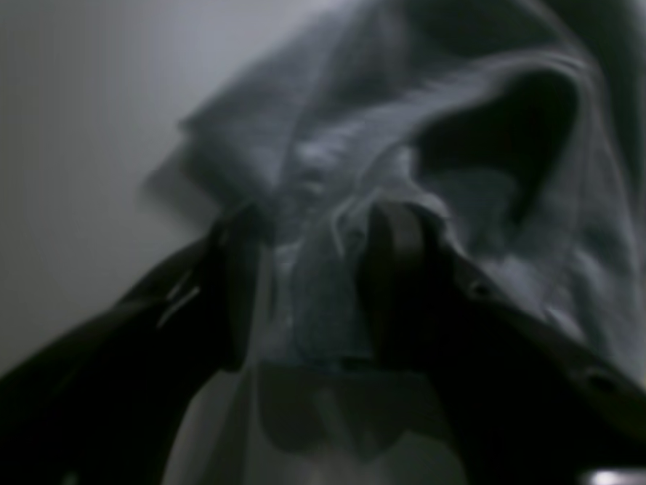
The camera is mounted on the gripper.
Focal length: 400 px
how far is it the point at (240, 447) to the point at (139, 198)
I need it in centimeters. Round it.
10 cm
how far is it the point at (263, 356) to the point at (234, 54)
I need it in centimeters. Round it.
13 cm
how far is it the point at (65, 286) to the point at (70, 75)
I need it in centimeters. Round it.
8 cm
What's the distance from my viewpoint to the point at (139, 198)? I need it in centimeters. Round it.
15 cm
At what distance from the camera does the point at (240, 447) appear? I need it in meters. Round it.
0.15 m
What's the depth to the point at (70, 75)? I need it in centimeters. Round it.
16 cm
